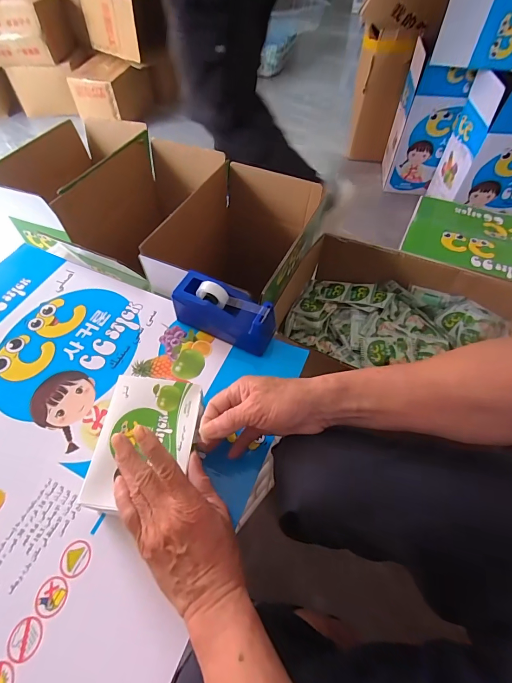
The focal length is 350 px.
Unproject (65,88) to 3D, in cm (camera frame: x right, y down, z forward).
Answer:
(-110.0, -146.4, 182.4)

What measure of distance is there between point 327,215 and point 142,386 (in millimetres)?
1018

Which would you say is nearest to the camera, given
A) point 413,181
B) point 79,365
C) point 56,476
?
point 56,476

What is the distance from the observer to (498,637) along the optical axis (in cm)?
39.2

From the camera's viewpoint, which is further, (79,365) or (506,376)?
(79,365)

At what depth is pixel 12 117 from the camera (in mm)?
1978

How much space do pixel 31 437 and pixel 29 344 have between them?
0.159m

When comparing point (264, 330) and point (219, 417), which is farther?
point (264, 330)

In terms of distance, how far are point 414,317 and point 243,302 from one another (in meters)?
0.449

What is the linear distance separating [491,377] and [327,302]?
0.495 meters

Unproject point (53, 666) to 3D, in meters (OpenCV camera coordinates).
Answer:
(-0.193, 0.304, 0.345)

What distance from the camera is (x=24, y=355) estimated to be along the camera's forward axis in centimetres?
52.3

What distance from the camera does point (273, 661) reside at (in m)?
0.283

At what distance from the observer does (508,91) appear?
1.019 m

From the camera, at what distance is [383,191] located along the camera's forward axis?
154.5 cm

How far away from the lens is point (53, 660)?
0.347m

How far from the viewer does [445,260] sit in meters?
0.746

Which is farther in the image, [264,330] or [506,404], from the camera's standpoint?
[264,330]

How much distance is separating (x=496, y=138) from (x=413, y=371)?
3.765ft

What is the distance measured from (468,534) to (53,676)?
0.401 meters

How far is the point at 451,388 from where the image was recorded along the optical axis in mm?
357

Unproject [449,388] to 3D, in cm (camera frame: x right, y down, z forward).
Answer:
(18.1, 4.1, 35.8)

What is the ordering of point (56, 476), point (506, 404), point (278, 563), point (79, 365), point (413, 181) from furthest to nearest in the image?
point (413, 181)
point (278, 563)
point (79, 365)
point (56, 476)
point (506, 404)
